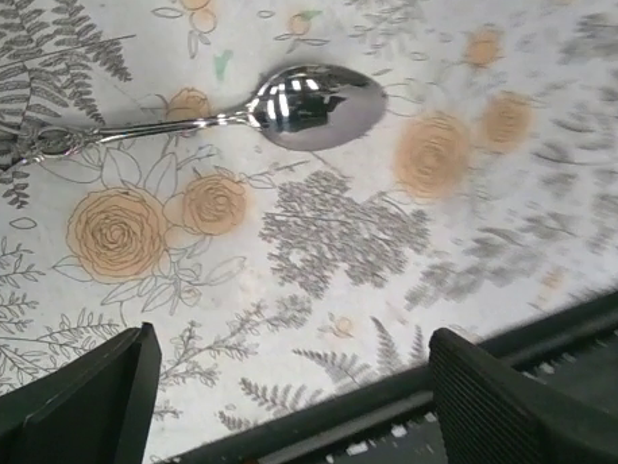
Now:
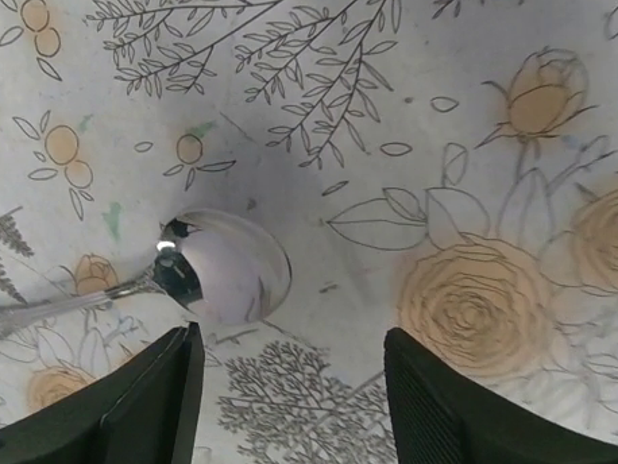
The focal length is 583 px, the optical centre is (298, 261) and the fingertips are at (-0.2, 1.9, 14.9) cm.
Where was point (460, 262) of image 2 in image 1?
[434, 128]
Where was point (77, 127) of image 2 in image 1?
out of view
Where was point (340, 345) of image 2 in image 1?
[360, 175]
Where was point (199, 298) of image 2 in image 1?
[286, 132]
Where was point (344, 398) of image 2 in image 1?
[353, 212]
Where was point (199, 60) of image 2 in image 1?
out of view
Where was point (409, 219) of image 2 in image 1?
[415, 98]
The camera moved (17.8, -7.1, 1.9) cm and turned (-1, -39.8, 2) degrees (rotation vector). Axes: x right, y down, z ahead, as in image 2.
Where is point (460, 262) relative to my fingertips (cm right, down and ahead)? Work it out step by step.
Match in image 1: (434, 128)
Lens distortion: small
Without the rotation = (434, 128) rotated by (1, 39.8, -2) degrees = (1062, 14)
Disparity in x = 1062 − 460 = 602 px
Pixels from centre = 1062 − 298 = 764 px
Depth = (focal length × move right − pixels from centre × move ahead) / disparity = (583 × 17.8 − 764 × 1.9) / 602 = (10377.4 − 1451.6) / 602 = 8925.8 / 602 = 14.8 cm
Right of the camera = (x − centre x) × depth / focal length = (460 − 298) × 14.8 / 583 = 4.1 cm
Down from the camera = (y − centre y) × depth / focal length = (262 − 261) × 14.8 / 583 = 0.0 cm
From the fingertips = (right, down, depth) − fingertips = (4.1, 0.0, 14.8) − (-0.2, 1.9, 14.9) = (4.3, -1.9, -0.1) cm
If I closed now, would that point be between the fingertips? maybe
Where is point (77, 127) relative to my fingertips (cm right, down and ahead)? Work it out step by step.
Match in image 1: out of view, so can't triangulate
Depth by eye ≈ 17.1 cm
Right of the camera = (x − centre x) × depth / focal length = (77 − 298) × 17.1 / 583 = -6.5 cm
Down from the camera = (y − centre y) × depth / focal length = (127 − 261) × 17.1 / 583 = -3.9 cm
From the fingertips = (right, down, depth) − fingertips = (-6.5, -3.9, 17.1) − (-0.2, 1.9, 14.9) = (-6.3, -5.8, 2.2) cm
If I closed now, would that point be between the fingertips? no
